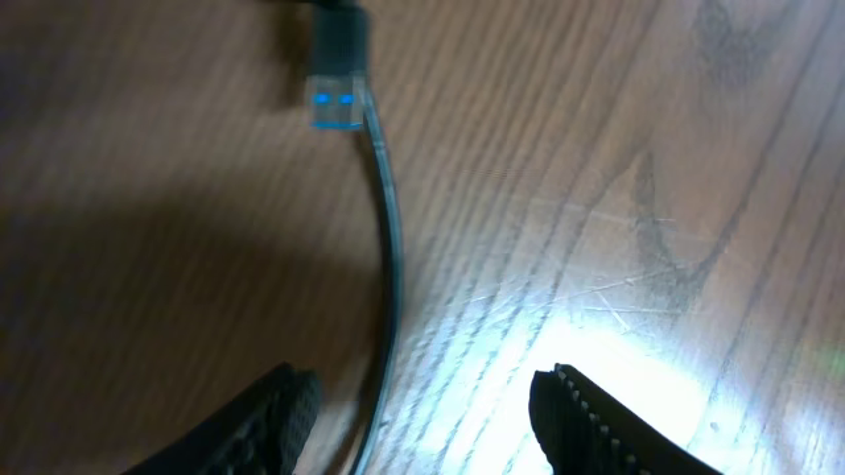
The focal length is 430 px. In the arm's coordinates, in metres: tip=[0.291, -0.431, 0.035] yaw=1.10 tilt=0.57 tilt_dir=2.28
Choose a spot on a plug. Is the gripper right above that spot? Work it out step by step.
Plug: at (336, 90)
Going straight down, the gripper lands at: (393, 354)
Gap right in the image ≈ -0.020 m
Gap up in the image ≈ 0.074 m
Image right, in the arm's axes = (cos(yaw), sin(yaw)) = (cos(1.10), sin(1.10)) = (0.454, 0.891)
Image up, in the arm's axes = (-sin(yaw), cos(yaw)) = (-0.891, 0.454)
Move = gap right · image right + gap up · image up = -0.020 · (0.454, 0.891) + 0.074 · (-0.891, 0.454) = (-0.075, 0.016) m
Target = tip + move = (0.291, -0.431) + (-0.075, 0.016) = (0.216, -0.415) m
Distance to move = √((-0.075)² + 0.016²) = 0.077 m
Lined up (within 0.02 m)? 0.077 ≥ 0.02, so no
